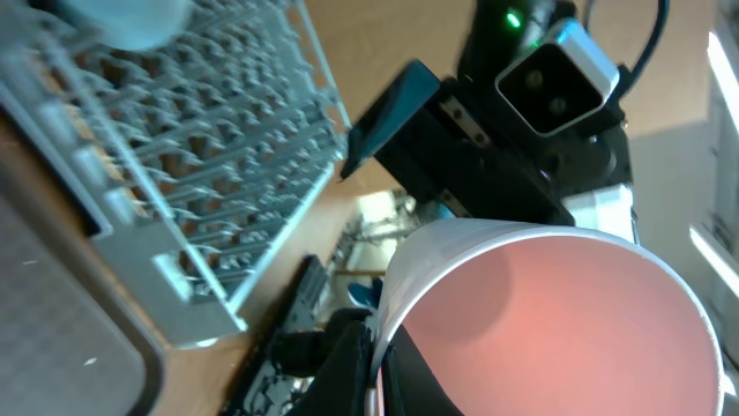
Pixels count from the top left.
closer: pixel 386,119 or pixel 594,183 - pixel 386,119
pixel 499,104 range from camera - 219 mm
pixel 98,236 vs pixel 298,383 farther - pixel 298,383
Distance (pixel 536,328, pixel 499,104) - 139 mm
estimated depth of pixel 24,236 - 306 mm
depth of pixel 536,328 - 125 mm
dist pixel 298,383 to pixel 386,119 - 513 mm
